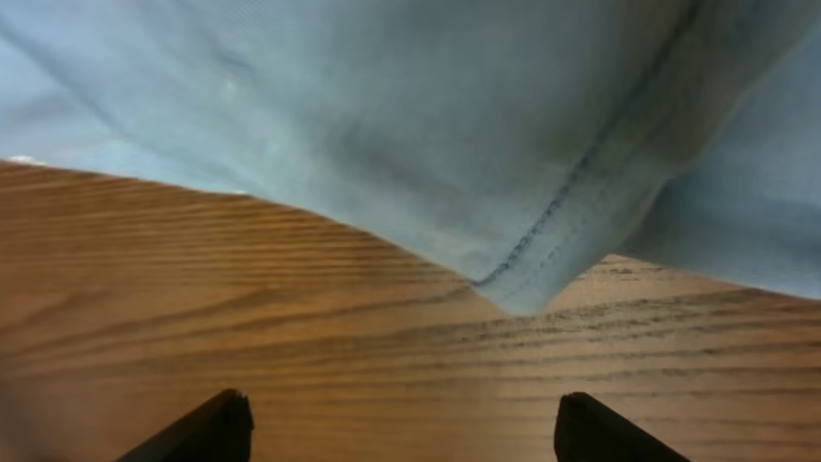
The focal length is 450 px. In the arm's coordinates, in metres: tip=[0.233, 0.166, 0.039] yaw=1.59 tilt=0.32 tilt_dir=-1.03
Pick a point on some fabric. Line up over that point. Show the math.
Fabric: at (482, 126)
Spot straight below the gripper: (448, 279)
Offset right in the picture ~ 0.006 m
Offset up in the picture ~ 0.047 m
Picture right, in the arm's axes = (cos(yaw), sin(yaw)) = (cos(1.59), sin(1.59)) = (-0.019, 1.000)
Picture up, in the arm's axes = (-sin(yaw), cos(yaw)) = (-1.000, -0.019)
Move = offset right * picture right + offset up * picture up = 0.006 * (-0.019, 1.000) + 0.047 * (-1.000, -0.019) = (-0.047, 0.005) m
Target = tip + move = (0.233, 0.166) + (-0.047, 0.005) = (0.186, 0.171) m
Distance to move = sqrt((-0.047)**2 + 0.005**2) = 0.047 m
Lined up before the move (within 0.02 m)? 0.047 >= 0.02, so no
